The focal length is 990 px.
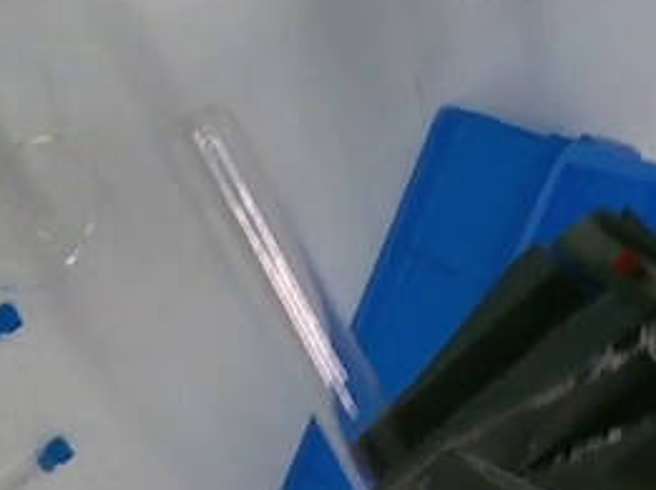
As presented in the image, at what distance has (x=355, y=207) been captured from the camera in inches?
23.22

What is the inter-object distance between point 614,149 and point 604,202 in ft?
0.392

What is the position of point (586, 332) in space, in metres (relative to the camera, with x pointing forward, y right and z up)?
(0.246, 0.060, -0.022)

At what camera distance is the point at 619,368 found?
243mm

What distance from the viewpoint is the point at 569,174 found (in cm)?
66.0

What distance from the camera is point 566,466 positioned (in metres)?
0.254

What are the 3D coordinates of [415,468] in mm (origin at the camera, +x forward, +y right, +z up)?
(253, 22, -57)

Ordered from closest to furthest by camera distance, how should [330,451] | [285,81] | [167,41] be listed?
[167,41] < [285,81] < [330,451]

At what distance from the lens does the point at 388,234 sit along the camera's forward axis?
24.61 inches

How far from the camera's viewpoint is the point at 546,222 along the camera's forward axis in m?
0.683

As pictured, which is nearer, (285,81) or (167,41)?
(167,41)

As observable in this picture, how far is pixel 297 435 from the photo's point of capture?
25.54 inches

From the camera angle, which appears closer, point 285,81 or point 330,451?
point 285,81

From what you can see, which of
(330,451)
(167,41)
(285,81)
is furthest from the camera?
(330,451)

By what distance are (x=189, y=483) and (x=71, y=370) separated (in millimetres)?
145

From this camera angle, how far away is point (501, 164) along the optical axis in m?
0.583

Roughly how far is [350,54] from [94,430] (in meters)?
0.238

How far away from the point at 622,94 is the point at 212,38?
403 millimetres

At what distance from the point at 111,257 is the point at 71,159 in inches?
2.35

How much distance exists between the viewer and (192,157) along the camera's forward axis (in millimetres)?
478

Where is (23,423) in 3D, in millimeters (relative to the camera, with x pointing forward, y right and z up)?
(463, -149, -87)

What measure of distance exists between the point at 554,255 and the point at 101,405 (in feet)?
0.966
